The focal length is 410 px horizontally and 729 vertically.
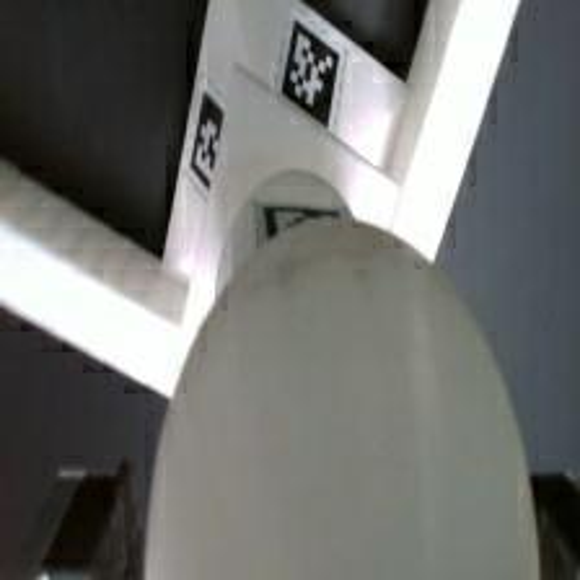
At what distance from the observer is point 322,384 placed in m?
0.053

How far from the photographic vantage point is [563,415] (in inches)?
9.15

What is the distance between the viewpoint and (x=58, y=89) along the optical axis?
17.5 centimetres

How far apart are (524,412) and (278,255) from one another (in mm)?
217

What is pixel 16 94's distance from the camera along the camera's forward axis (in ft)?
0.573

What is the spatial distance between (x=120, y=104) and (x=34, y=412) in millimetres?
105

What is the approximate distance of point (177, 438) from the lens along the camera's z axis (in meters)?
0.061

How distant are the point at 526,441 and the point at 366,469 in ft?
0.739

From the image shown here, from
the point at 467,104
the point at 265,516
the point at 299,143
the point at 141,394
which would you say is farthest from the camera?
the point at 141,394

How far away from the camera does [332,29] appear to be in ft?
0.556

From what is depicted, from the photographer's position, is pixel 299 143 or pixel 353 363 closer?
pixel 353 363

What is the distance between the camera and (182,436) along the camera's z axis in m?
0.060

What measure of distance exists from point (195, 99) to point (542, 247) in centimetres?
17.4

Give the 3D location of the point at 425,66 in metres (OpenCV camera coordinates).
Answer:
(0.054, -0.050, 0.168)

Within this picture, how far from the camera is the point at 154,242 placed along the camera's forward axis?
0.636 ft

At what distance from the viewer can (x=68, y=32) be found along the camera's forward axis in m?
0.171

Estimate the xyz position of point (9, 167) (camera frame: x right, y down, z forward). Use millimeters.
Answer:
(-125, -29, 180)

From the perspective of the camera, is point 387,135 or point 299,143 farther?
point 387,135

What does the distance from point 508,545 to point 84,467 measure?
0.724 ft

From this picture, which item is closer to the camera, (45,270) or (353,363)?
(353,363)

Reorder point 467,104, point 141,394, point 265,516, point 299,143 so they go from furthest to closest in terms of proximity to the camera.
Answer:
point 141,394
point 467,104
point 299,143
point 265,516

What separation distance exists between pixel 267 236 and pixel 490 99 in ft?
0.457

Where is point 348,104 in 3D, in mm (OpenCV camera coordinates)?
(22, -42, 170)
